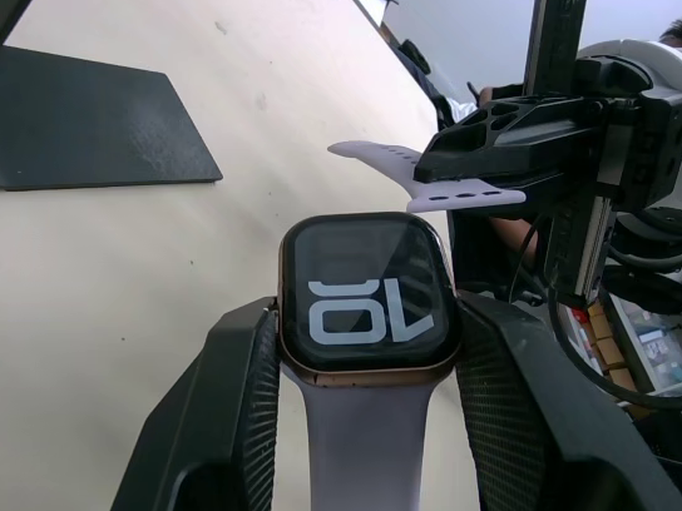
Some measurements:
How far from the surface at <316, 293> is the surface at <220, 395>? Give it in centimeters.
About 3.4 cm apart.
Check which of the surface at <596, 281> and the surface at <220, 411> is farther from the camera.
It's the surface at <596, 281>.
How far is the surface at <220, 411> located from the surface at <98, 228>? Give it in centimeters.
Around 12.7 cm.
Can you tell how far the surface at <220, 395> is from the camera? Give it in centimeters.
Around 6.6 cm.
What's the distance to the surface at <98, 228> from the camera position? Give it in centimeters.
Estimated at 16.7 cm.
